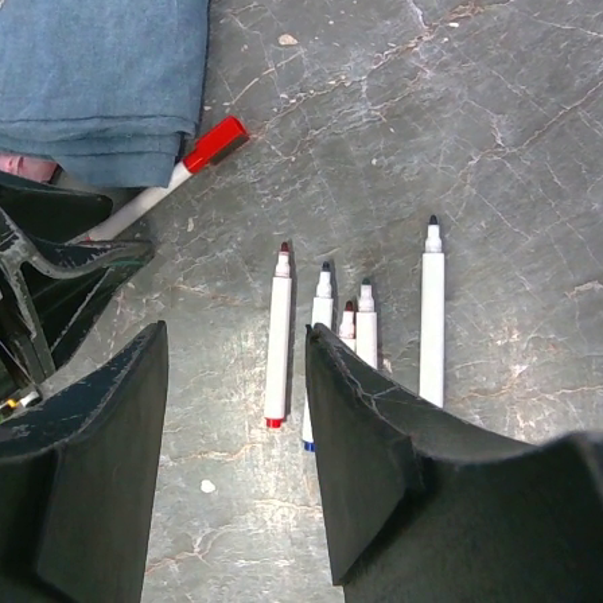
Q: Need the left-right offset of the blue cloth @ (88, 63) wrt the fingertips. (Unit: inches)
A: 2.8 inches to the left
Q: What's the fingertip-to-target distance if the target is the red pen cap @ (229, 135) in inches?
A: 5.2 inches
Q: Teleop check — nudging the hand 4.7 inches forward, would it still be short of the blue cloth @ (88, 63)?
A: yes
